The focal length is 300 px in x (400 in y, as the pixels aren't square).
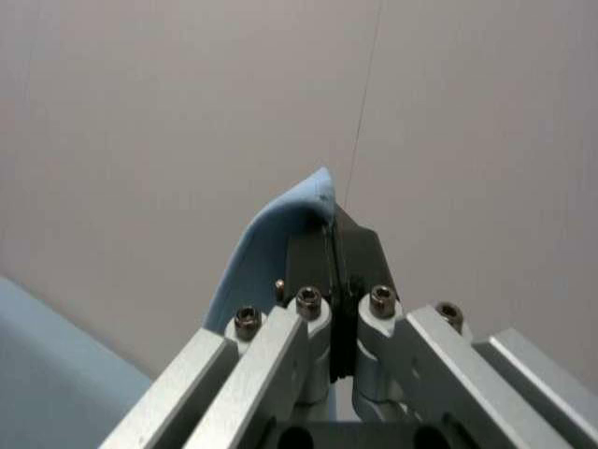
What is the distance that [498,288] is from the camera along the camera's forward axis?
0.485 metres

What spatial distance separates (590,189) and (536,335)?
18.2 cm

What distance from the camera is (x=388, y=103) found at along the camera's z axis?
22.71 inches

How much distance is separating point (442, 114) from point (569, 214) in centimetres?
22.2

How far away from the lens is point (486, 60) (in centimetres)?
51.8

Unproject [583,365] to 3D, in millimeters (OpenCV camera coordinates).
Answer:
(418, 151, 437)

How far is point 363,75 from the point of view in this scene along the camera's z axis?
59.6cm

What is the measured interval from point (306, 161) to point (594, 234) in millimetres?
475

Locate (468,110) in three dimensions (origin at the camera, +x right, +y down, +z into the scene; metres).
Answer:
(0.300, -0.151, 0.523)

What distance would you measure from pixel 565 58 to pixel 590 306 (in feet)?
0.949

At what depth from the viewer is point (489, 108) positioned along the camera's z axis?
511 mm

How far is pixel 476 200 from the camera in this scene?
0.507 m

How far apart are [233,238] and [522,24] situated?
61.2 centimetres

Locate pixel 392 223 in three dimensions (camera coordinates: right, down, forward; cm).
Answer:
(17.8, -0.5, 55.8)

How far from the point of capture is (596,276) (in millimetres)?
438

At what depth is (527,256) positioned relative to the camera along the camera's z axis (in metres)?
0.473

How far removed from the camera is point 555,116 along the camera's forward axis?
476 millimetres

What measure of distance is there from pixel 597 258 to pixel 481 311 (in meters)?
0.163
